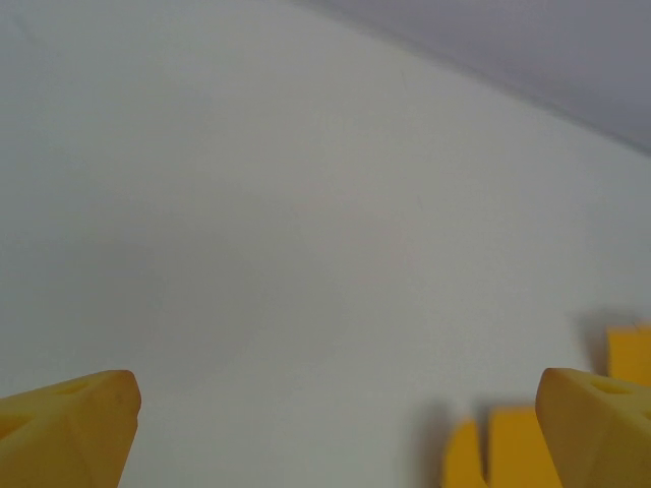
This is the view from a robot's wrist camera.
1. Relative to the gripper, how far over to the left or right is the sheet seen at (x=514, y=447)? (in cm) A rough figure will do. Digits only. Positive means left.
-11
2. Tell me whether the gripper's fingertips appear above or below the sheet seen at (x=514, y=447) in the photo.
above
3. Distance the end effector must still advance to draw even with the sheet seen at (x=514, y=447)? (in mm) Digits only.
95
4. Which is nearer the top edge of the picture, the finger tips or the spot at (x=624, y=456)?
the finger tips
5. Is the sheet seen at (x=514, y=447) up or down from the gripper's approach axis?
down
